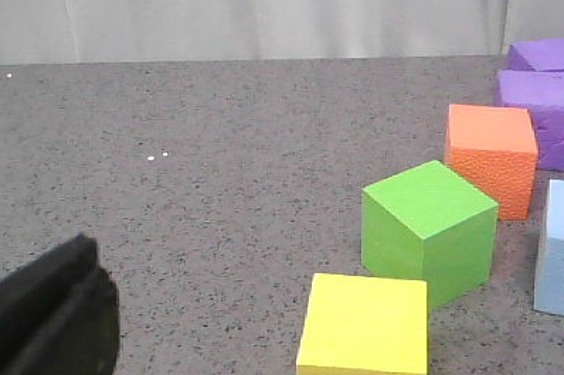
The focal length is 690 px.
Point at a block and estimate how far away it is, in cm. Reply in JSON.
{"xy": [363, 348], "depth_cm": 32.5}
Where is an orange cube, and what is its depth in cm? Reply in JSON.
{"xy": [492, 146], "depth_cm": 47.8}
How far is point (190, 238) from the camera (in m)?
0.486
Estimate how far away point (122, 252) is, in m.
0.473
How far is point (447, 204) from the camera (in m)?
0.419
